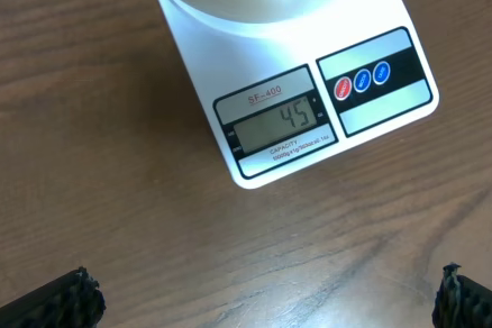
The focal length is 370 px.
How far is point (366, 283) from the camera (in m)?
0.246
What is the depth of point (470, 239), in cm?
25.2
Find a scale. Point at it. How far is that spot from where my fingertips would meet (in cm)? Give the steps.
Where the fingertips would meet: pixel (266, 295), depth ≈ 9.5 cm
Scale: pixel (313, 81), depth ≈ 23.7 cm
Ahead = object depth - fingertip depth = 23.7 - 9.5 = 14.2 cm
Right of the fingertips ≈ 3.0 cm
Down from the fingertips ≈ -8.9 cm
Total distance = sqrt(ahead^2 + right^2 + down^2) = sqrt(14.2^2 + 3.0^2 + (-8.9)^2) = 17.0 cm
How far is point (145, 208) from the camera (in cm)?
24.3
